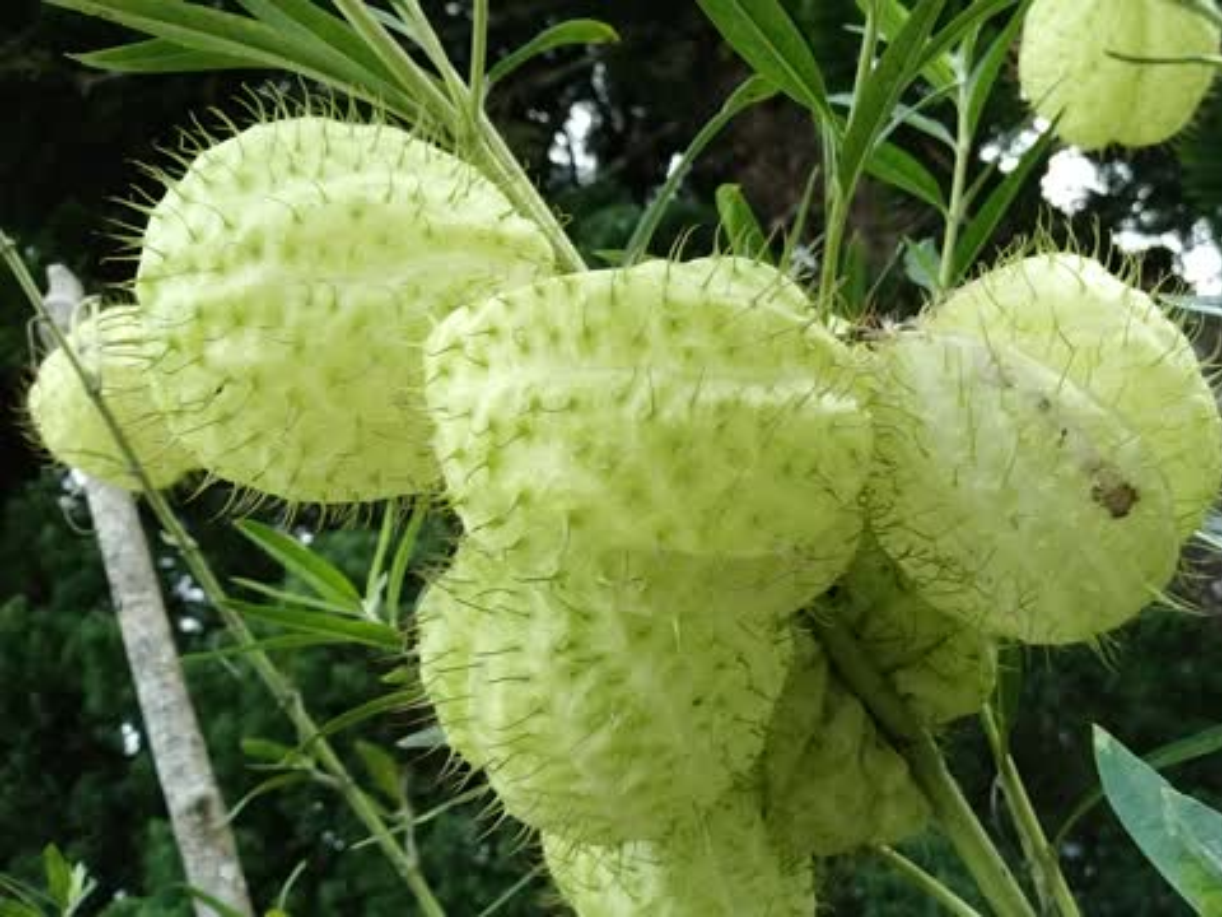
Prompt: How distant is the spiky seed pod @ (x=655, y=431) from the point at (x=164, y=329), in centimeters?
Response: 8.9 cm

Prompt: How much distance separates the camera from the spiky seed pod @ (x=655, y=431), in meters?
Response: 0.362 m

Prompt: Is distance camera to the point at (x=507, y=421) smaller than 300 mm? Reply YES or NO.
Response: NO

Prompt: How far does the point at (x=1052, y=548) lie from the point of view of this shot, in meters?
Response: 0.385 m

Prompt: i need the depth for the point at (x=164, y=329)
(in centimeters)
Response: 39.9 cm

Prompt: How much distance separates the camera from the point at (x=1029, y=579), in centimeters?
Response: 38.6 cm

